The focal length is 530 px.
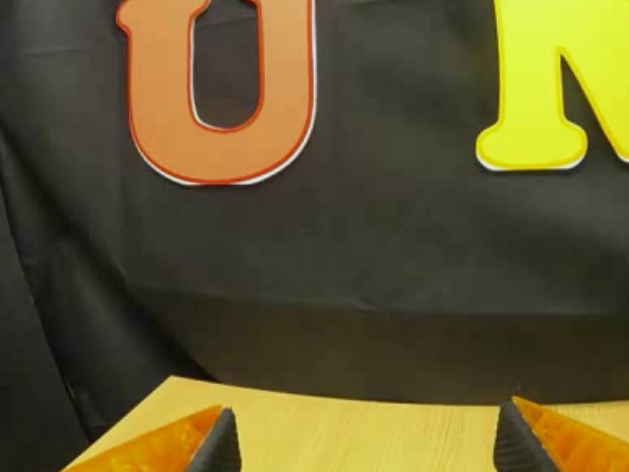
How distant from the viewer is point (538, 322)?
519 millimetres

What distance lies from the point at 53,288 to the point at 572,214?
74.4cm

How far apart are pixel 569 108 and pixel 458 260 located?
212 millimetres

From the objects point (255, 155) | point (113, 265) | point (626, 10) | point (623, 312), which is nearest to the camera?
point (626, 10)

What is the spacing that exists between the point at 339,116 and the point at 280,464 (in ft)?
1.47

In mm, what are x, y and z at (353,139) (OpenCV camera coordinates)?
(41, -117, 547)

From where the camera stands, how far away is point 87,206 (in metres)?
0.70

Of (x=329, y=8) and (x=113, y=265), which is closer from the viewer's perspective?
(x=329, y=8)

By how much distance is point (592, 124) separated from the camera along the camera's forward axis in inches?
17.39

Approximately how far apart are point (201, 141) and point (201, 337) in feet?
0.99

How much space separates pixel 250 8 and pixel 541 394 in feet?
2.06

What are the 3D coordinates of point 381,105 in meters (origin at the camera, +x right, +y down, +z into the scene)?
(0.069, -0.155, 0.527)

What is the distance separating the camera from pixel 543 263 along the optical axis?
49.8cm

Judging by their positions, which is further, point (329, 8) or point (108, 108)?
point (108, 108)

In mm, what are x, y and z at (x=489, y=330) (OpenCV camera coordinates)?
(189, 121, 543)

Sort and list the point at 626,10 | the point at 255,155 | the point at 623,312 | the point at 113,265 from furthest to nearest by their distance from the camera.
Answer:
the point at 113,265, the point at 255,155, the point at 623,312, the point at 626,10

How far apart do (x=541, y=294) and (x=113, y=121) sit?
58.3 cm

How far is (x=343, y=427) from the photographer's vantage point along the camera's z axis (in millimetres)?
602

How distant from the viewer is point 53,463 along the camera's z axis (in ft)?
2.44

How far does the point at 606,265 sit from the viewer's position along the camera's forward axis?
473mm

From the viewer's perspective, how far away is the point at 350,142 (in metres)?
0.55

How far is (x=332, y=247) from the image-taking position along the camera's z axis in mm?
585

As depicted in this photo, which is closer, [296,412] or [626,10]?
[626,10]
